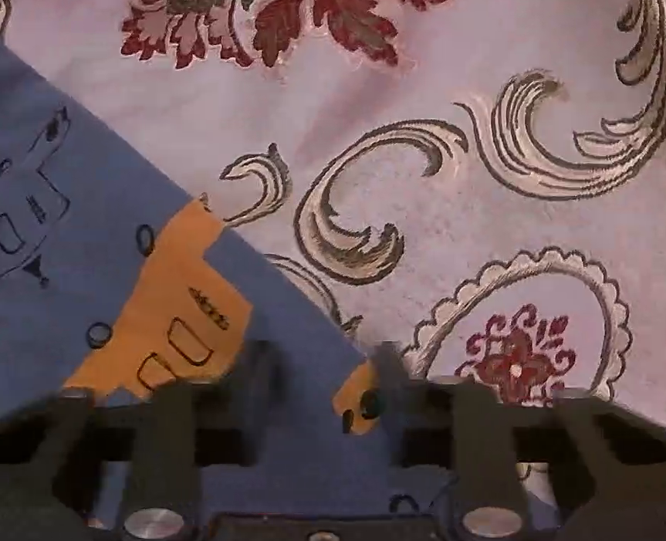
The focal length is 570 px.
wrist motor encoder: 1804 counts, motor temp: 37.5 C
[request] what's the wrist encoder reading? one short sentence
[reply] The wrist motor encoder reads 1804 counts.
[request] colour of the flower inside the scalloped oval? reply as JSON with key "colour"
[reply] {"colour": "red"}
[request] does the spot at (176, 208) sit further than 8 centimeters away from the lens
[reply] yep
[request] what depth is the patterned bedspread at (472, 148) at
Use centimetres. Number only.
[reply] 20.1
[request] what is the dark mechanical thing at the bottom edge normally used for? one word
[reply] Gripping
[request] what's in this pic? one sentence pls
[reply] A dark two-fingered gripper is over a blue cloth with cartoon vehicle prints, next to a pale fabric with scrolls and flowers.
